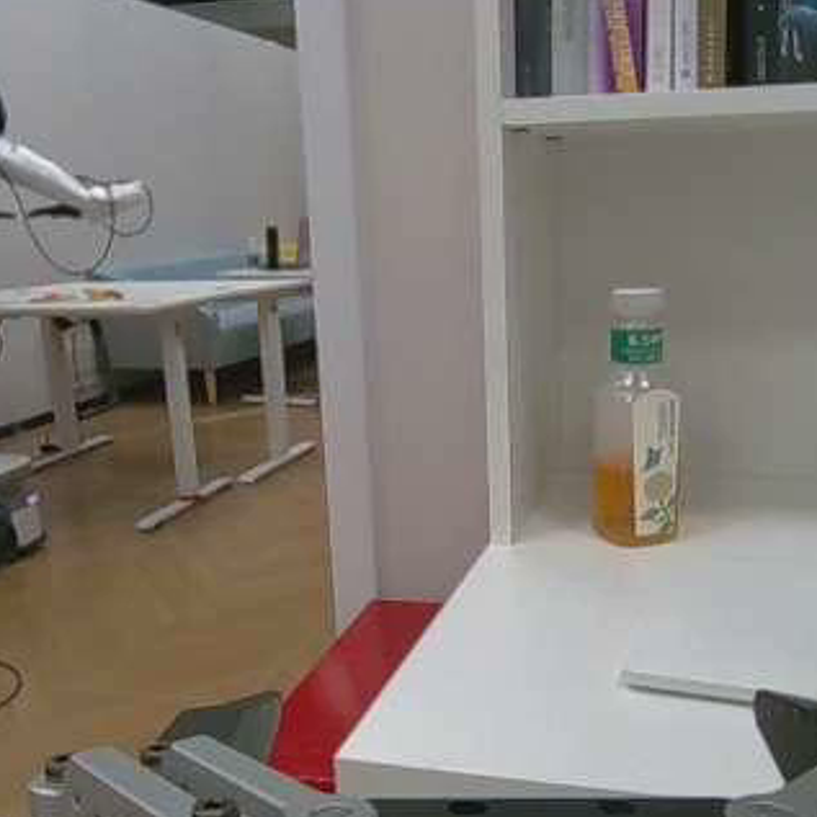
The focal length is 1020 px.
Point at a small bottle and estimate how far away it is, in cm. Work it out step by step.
Position in the image: (637, 413)
Edges: (636, 289), (636, 545)
Size in pixels = 545 - 289 = 256 px
Actual size ≈ 18.6 cm
Depth = focal length × actual size / size in pixels = 1020 × 18.6 / 256 = 74.1 cm
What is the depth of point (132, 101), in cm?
489.6
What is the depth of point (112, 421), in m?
4.600
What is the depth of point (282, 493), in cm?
341.1
